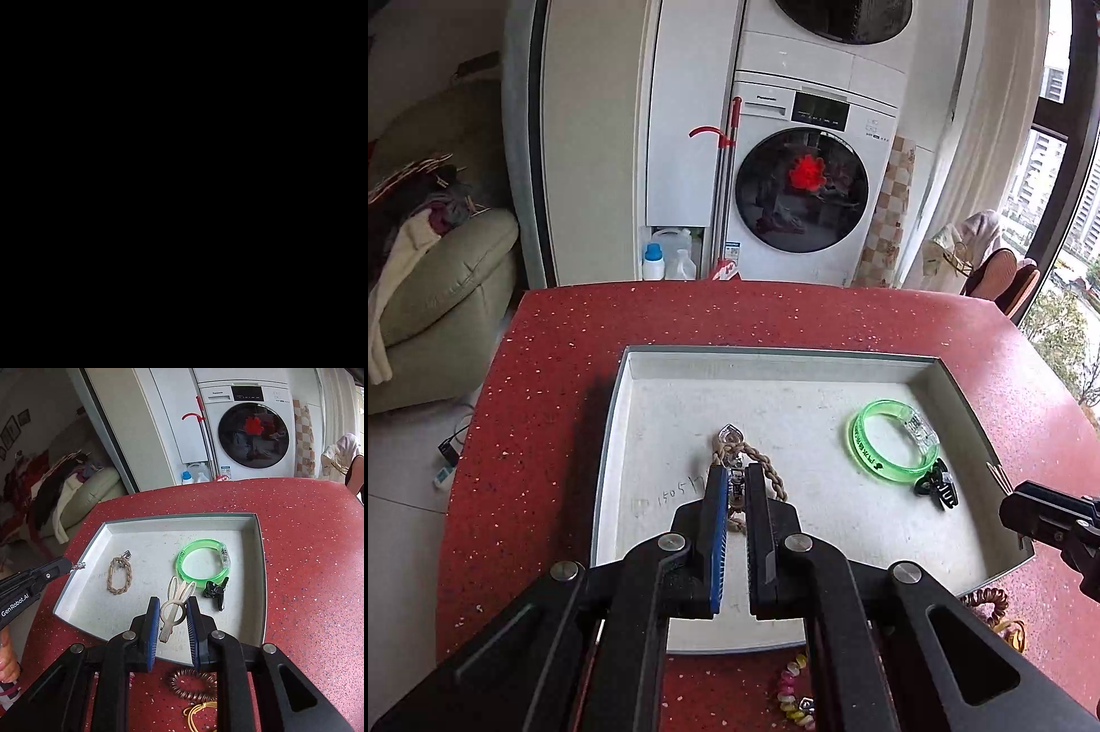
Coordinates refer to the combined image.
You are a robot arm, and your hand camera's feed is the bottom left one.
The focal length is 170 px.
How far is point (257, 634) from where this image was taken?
0.15 meters

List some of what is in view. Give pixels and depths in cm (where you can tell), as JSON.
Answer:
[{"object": "green bangle", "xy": [201, 561]}, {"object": "small silver charm", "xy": [79, 566]}, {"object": "copper spiral hair tie", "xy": [193, 684]}, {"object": "table", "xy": [316, 564], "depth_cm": 19.7}, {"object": "yellow elastic", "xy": [199, 714]}, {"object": "beige rabbit-ear hair clip", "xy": [176, 609]}]

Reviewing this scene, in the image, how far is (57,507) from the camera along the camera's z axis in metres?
0.84

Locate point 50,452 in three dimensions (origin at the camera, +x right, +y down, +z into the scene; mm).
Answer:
(-1321, -1034, 1165)

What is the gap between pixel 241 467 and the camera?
1.10 metres

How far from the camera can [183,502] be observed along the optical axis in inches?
14.56

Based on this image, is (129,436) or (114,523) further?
(129,436)

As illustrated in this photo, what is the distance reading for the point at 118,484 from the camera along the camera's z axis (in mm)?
1084

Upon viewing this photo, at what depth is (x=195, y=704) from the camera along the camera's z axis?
127mm

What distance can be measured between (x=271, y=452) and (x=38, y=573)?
52.09 inches

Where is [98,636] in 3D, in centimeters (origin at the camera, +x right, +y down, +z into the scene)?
(-11.6, 12.1, 20.0)

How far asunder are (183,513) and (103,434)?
0.93 meters

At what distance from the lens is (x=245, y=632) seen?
0.17 m

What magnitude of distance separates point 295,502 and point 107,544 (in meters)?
0.40

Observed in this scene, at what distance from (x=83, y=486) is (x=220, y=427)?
940mm

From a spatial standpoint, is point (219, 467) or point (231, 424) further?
point (219, 467)

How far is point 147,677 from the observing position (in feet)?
0.52

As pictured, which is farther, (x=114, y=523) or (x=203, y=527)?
(x=114, y=523)
